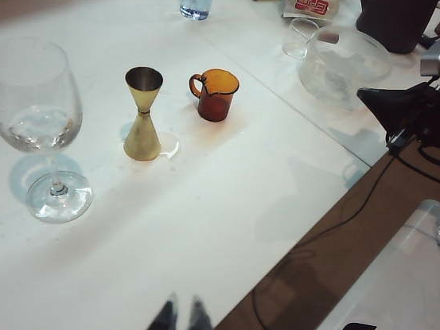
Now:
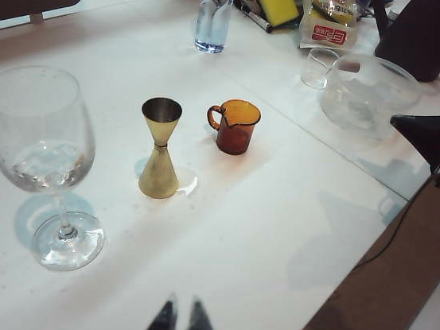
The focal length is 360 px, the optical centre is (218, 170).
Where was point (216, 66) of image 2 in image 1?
[200, 33]
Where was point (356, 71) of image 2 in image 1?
[335, 42]
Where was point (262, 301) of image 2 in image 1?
[232, 251]
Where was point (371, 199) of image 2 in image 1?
[337, 165]
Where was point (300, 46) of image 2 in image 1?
[283, 15]
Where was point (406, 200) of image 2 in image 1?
[369, 167]
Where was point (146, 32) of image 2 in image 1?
out of view
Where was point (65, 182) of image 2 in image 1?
[56, 144]
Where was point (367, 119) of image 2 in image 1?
[340, 90]
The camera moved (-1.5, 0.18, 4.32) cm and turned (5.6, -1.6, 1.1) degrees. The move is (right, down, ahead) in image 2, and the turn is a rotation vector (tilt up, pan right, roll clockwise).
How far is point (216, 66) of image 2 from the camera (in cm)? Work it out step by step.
Same point in image 1: (200, 33)
Lens distortion: small
With the camera's turn undone = (200, 33) rotated by (-5.6, 1.6, -1.1) degrees = (208, 72)
Disparity in x = 208 - 216 = -8 px, too small to triangulate
Estimated depth ~ 68.6 cm
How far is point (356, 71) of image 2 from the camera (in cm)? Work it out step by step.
Same point in image 1: (335, 42)
Lens distortion: small
With the camera's turn undone = (335, 42) rotated by (-5.6, 1.6, -1.1) degrees = (340, 77)
Disparity in x = 340 - 356 = -16 px
Pixels from centre = 340 - 218 = 122 px
Depth = (focal length * move right - pixels from centre * move ahead) / disparity = (360 * (-1.5) - 122 * 4.32) / (-16) = (-540 - 527.04) / (-16) = -1067.04 / (-16) = 66.7 cm
